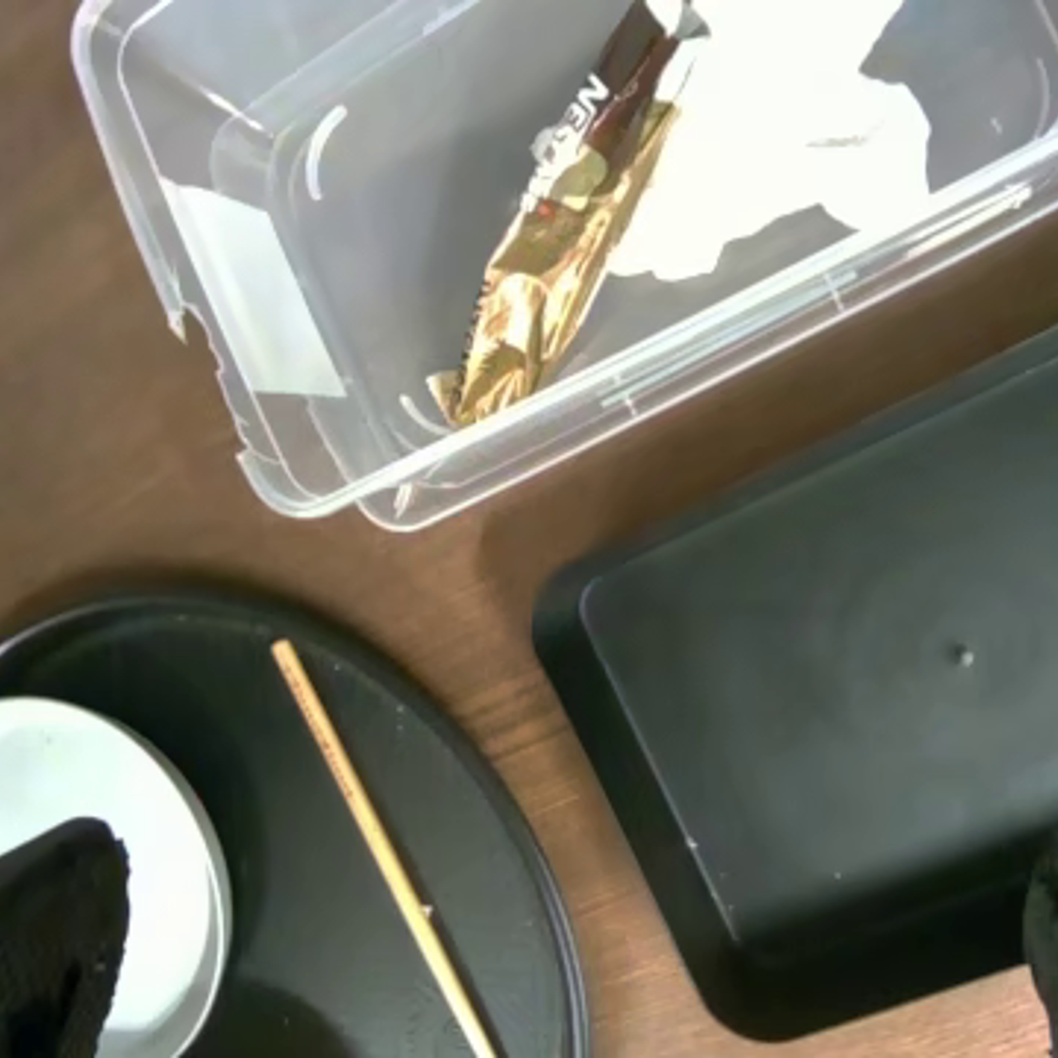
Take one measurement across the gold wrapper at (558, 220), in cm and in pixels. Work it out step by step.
Real span ≈ 3.7 cm
Endpoints: (522, 203), (615, 246)
Span in pixels = √((615 − 522)² + (246 − 203)²) = 102 px
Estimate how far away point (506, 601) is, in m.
0.390
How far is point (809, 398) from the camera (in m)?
0.355
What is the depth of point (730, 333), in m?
0.351
